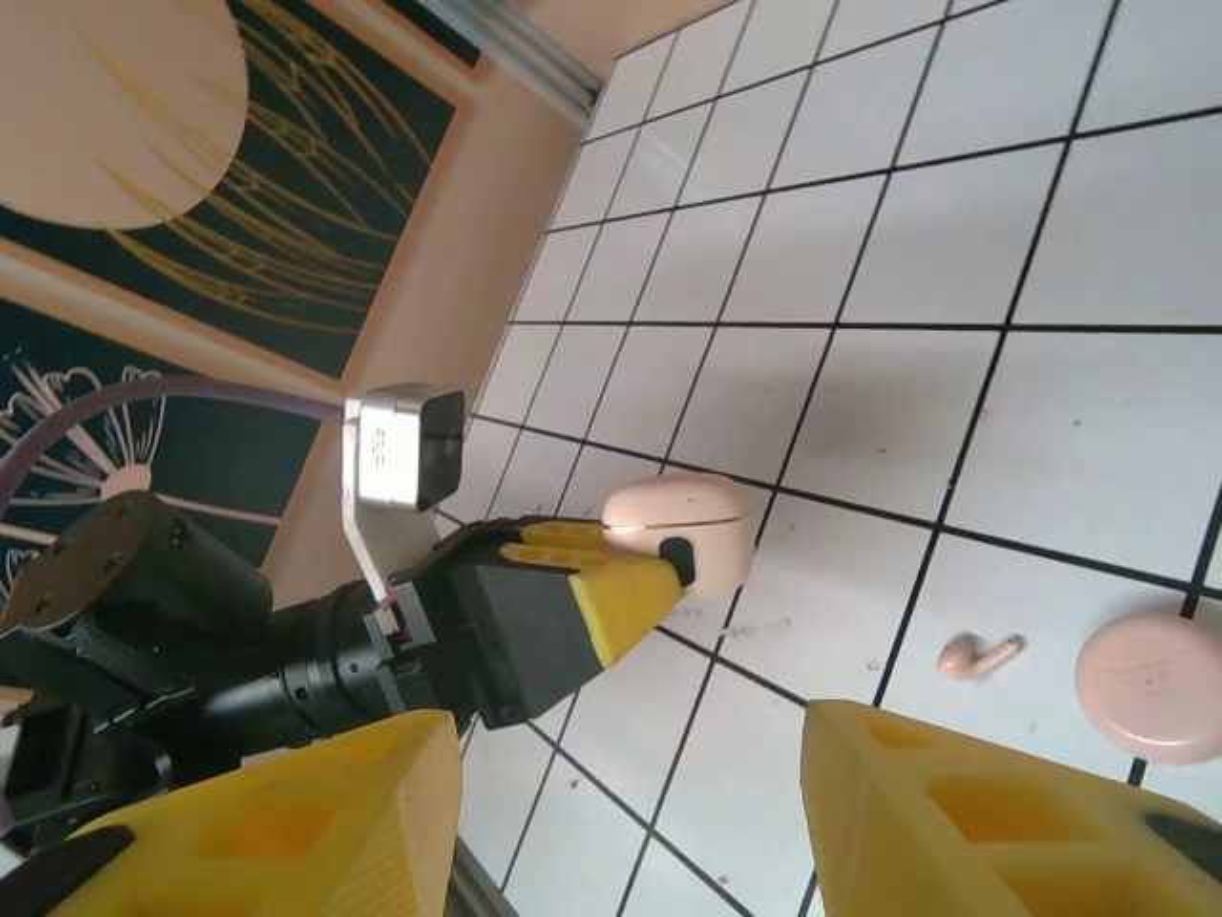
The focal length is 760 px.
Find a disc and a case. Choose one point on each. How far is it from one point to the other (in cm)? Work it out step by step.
Disc: at (1152, 681), depth ≈ 24.9 cm
Case: at (678, 526), depth ≈ 25.9 cm
Difference across the image ≈ 16.5 cm
Depth difference = 25.9 − 24.9 = 1.0 cm
Straight-line distance = √(difference across the image² + depth difference²) = √(16.5² + 1.0²) = 16.5 cm
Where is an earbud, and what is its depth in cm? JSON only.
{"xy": [978, 658], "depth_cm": 31.1}
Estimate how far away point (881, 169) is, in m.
0.45
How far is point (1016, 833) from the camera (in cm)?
6.8
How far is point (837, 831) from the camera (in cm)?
7.9
